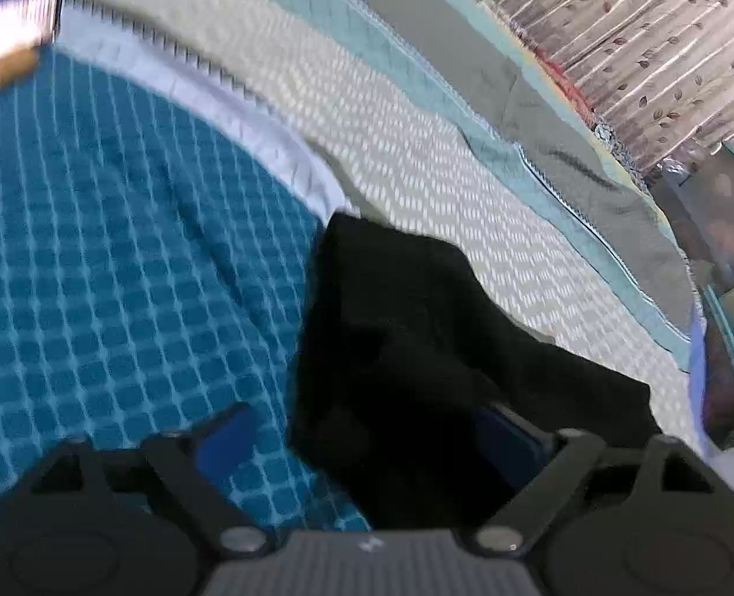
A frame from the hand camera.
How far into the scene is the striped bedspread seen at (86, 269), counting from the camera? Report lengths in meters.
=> ~0.151 m
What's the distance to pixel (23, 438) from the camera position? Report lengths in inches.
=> ~4.3 in
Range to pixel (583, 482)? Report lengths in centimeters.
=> ~7.2 cm
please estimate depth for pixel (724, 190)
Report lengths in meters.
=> ~0.950 m
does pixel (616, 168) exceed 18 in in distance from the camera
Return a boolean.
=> True
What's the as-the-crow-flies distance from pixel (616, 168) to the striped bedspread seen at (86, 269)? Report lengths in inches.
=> ~32.9 in
